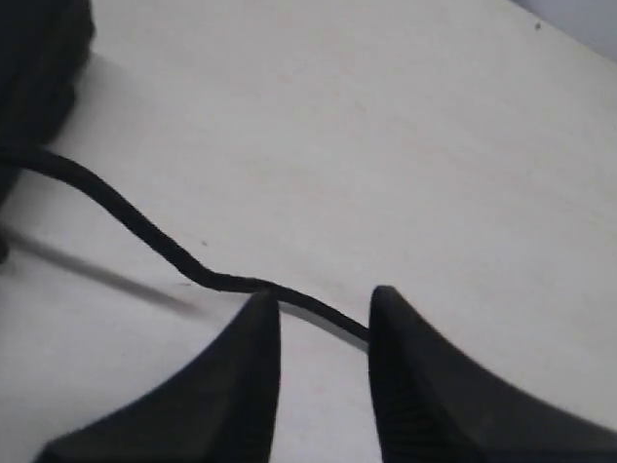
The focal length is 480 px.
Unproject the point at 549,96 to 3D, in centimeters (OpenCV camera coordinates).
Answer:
(18.5, -10.4, 37.0)

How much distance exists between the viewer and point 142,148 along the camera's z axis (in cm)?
24.1

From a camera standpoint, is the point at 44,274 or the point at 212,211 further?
the point at 212,211

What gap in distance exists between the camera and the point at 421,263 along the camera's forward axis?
28.2cm

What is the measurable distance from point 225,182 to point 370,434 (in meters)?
0.146

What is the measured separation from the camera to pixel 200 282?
217mm

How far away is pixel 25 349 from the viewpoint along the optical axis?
0.658 ft

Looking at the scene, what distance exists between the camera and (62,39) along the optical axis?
0.182 metres

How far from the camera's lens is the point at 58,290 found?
211mm

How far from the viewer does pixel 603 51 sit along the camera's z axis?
1.340 ft

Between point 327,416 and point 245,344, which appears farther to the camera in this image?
point 327,416

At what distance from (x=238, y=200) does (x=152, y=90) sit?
74 mm

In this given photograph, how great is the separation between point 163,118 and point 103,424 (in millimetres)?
211

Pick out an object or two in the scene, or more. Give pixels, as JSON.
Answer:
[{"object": "cord", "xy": [143, 226]}]

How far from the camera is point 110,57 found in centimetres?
24.8

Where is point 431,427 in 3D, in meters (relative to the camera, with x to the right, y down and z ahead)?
(0.016, 0.026, 0.065)

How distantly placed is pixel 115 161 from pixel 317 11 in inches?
6.59

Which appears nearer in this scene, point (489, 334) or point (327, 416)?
point (327, 416)
